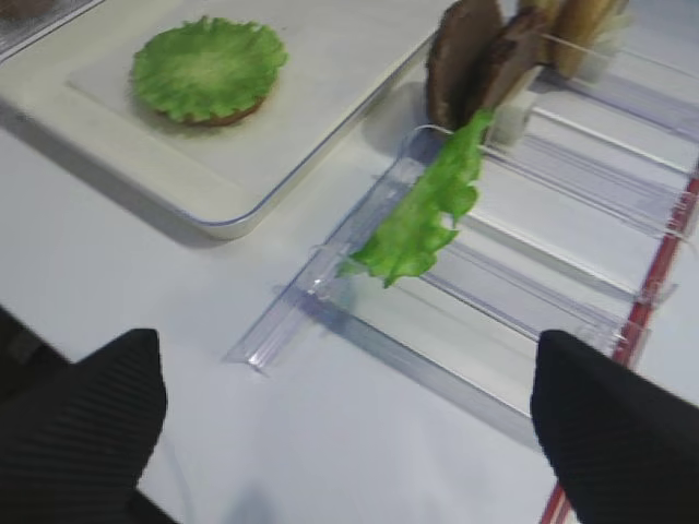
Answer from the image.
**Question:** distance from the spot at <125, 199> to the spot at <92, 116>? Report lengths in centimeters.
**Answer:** Roughly 8.8 cm in a straight line.

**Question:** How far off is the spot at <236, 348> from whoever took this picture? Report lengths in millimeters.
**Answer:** Close to 300 mm.

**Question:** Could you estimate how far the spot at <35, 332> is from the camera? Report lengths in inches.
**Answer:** The spot at <35, 332> sits about 11.9 in away.

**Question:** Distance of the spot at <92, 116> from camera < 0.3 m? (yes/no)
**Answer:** no

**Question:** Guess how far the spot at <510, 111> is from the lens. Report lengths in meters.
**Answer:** Roughly 0.352 m from the viewpoint.

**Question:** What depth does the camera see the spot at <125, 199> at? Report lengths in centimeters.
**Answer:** About 36.0 cm.

